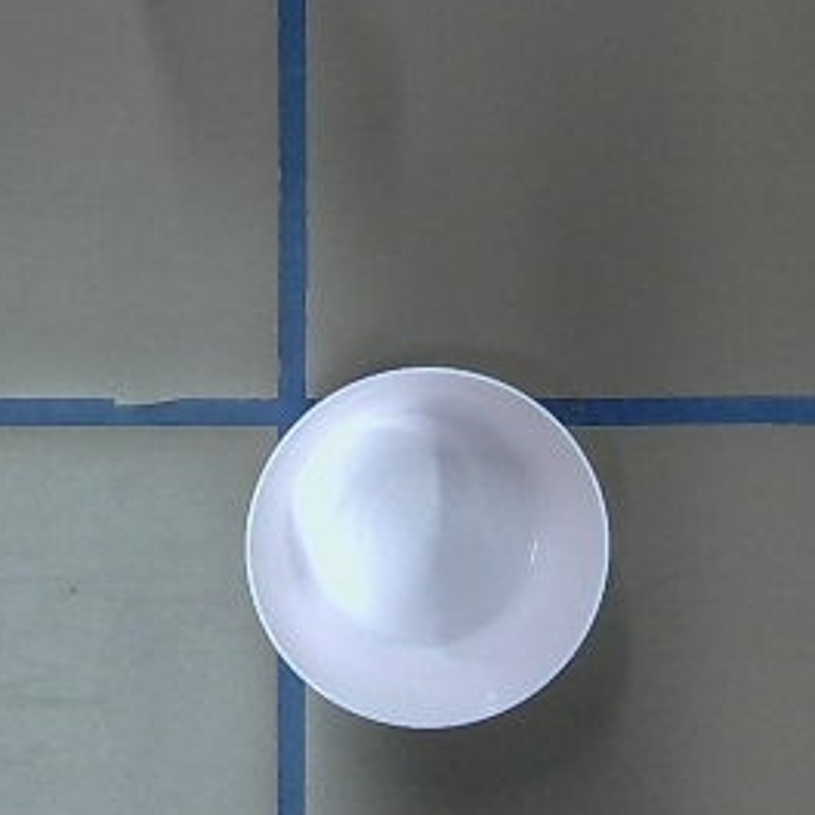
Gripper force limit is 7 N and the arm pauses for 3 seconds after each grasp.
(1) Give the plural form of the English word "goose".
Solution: Geese
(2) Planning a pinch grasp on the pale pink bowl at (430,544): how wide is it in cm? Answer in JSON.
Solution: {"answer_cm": 12.1}
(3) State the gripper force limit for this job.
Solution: 7 N
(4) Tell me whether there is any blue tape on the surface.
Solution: Yes, there are strips of blue tape on the surface.
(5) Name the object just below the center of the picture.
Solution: It is a pale, glossy bowl.
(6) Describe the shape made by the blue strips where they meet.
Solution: A cross
